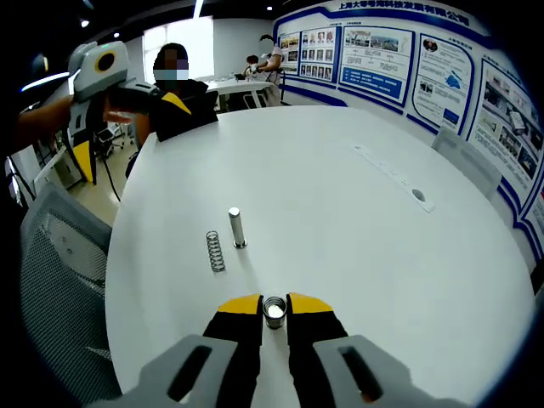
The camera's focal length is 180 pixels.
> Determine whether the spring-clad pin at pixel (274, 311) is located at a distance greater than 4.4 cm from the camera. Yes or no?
yes
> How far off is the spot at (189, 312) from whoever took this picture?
15.1 cm
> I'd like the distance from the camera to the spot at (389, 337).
12.8 cm
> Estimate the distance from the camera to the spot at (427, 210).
27.3 cm
